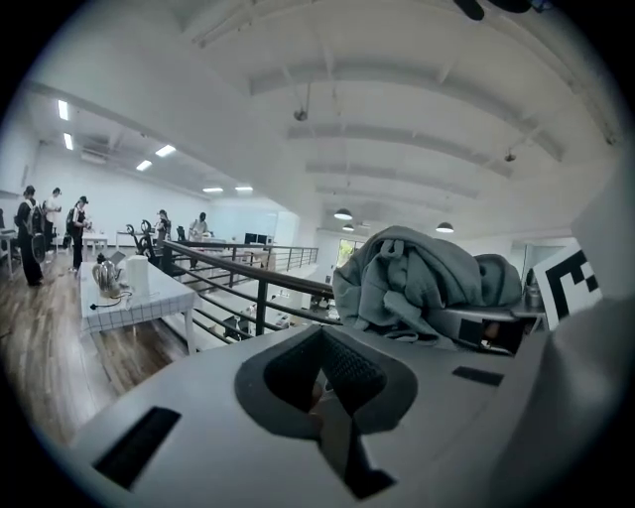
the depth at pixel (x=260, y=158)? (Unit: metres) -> 2.609
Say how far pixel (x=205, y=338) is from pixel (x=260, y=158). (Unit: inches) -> 123.7
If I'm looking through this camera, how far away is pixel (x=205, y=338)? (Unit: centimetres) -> 123.7
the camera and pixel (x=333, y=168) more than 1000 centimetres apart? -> no
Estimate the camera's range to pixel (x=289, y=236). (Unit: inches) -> 205.2
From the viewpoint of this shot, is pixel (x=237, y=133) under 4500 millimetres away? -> yes
